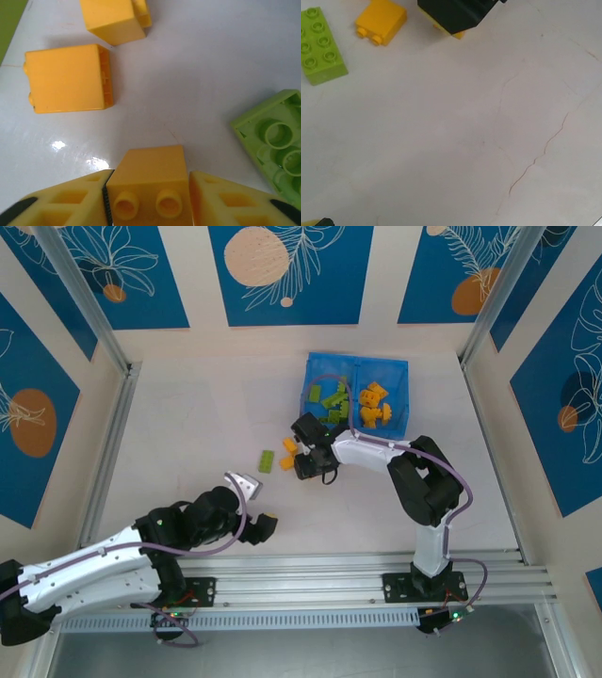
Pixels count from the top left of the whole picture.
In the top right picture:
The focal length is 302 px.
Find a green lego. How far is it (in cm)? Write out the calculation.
Pixel: (315, 44)
Edge pixels: (301, 10), (329, 80)
Size in pixels = sqrt((329 - 301)^2 + (80 - 10)^2) = 75 px
Physical size: about 6.7 cm
Depth = focal length * physical size / size in pixels = 302 * 6.7 / 75 = 27.0 cm
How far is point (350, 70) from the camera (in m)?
0.268
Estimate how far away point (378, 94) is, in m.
0.263
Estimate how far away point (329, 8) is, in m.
0.288
